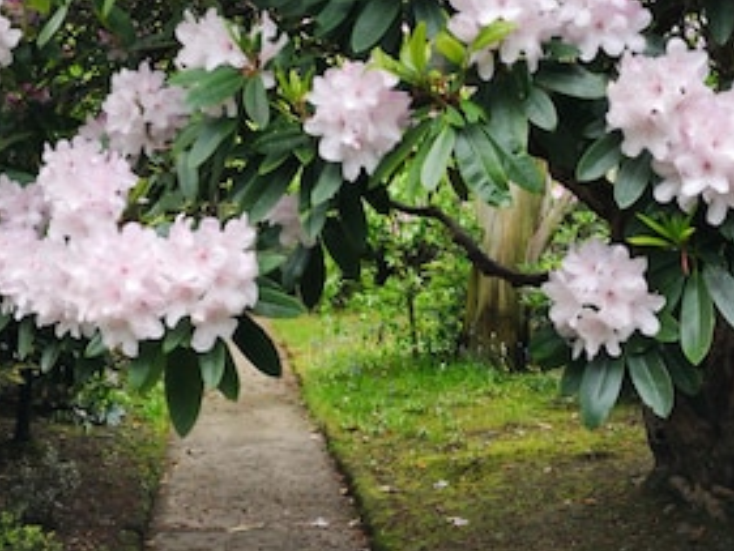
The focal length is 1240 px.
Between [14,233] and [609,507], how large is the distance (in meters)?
2.24

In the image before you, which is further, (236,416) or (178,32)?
(236,416)

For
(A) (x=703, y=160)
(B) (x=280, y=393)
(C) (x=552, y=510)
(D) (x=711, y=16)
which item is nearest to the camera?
(A) (x=703, y=160)

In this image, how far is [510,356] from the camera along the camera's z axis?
6.88m

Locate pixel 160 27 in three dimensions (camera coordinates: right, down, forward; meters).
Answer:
(-0.42, -0.51, 2.52)

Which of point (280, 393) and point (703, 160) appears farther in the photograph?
point (280, 393)

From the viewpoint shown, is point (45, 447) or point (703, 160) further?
point (45, 447)

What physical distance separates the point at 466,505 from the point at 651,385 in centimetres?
243

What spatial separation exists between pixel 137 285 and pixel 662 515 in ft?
7.35

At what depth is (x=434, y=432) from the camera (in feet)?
17.6

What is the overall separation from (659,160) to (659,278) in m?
0.20

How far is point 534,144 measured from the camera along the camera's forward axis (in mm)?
2085

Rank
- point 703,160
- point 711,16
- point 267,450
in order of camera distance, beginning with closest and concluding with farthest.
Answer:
point 703,160 < point 711,16 < point 267,450

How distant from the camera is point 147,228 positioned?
6.07 ft

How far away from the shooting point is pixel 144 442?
5.38m

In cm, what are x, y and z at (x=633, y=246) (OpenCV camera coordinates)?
(43, -5, 198)

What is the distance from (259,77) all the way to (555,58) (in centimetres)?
45

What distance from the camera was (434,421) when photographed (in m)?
5.56

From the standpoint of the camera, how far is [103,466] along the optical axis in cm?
483

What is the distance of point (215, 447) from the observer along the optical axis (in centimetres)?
557

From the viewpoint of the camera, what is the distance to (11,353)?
4.16 m

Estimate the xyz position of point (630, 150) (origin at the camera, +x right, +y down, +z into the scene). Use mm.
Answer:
(378, -180, 1761)

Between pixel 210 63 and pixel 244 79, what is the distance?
0.07 metres
